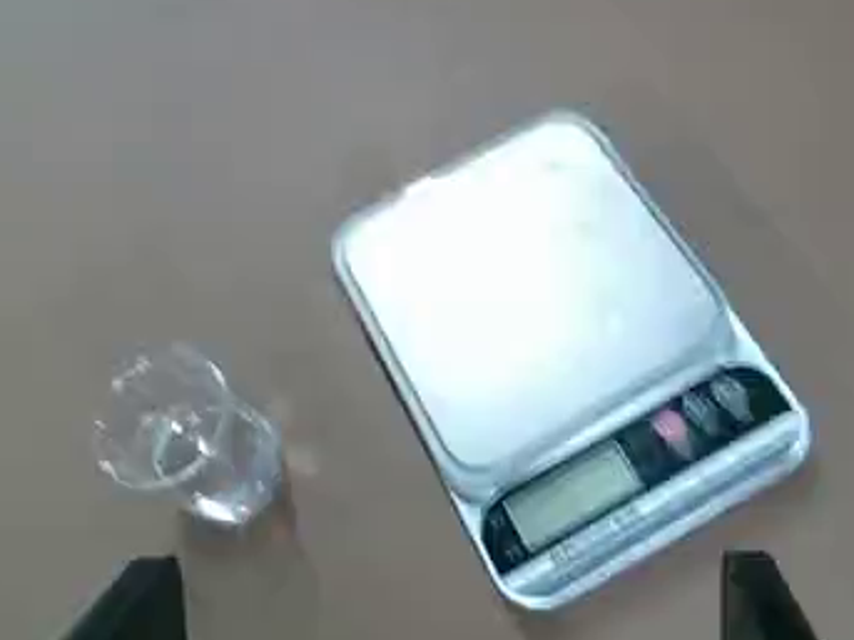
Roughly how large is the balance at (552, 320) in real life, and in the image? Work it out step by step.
Physical size ≈ 19.7 cm
Endpoints: (464, 160), (672, 538)
Apparent size = √((672 - 464)² + (538 - 160)²) = 431 px
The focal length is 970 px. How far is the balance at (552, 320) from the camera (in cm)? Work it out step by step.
Depth = focal length × physical size / apparent size = 970 × 19.7 / 431 = 44.3 cm
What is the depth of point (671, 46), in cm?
54.0
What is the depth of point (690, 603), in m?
0.392
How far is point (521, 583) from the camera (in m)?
0.387
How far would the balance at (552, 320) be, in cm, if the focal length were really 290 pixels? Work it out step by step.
Depth = focal length × physical size / apparent size = 290 × 19.7 / 431 = 13.3 cm
